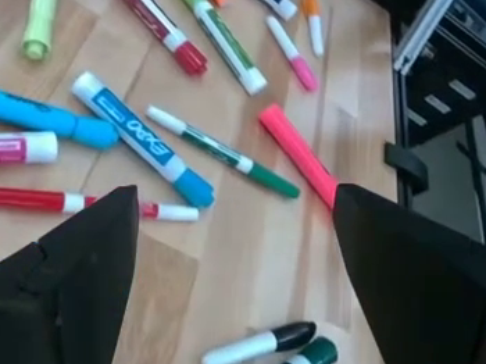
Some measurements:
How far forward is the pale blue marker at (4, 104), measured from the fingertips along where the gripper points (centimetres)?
Approximately 15.2 cm.
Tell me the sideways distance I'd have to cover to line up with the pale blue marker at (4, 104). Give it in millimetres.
Maybe 124 mm to the left.
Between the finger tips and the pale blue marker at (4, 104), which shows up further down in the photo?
In the photo, the finger tips appear further down.
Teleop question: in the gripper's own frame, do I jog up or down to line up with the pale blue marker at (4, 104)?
Shift down.
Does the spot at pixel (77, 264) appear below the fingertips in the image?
Yes.
